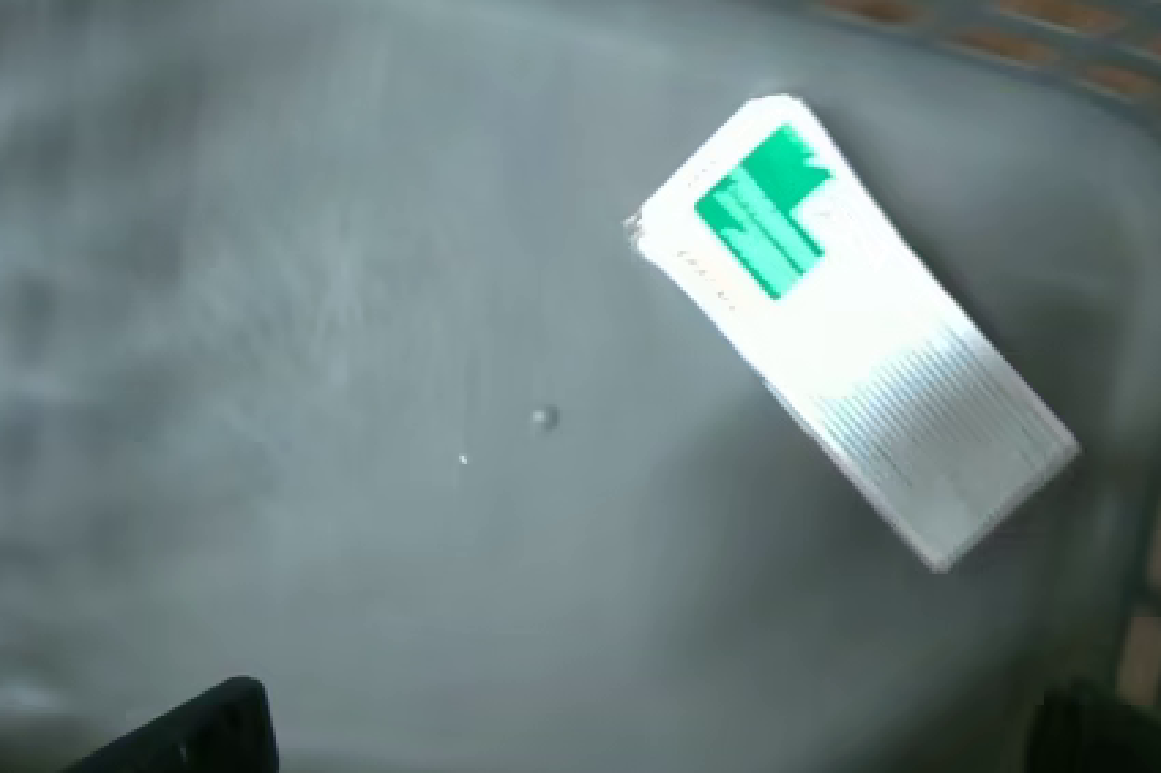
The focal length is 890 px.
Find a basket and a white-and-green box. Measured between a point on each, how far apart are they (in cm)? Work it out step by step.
Basket: pixel (187, 329), depth ≈ 22.4 cm
White-and-green box: pixel (853, 329), depth ≈ 22.5 cm
Difference across the image ≈ 16.9 cm
Depth difference = 22.5 - 22.4 = 0.1 cm
Total distance = √(difference across the image² + depth difference²) = √(16.9² + 0.1²) = 16.9 cm
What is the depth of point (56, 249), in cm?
21.6
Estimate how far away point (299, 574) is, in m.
0.236
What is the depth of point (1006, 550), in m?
0.264
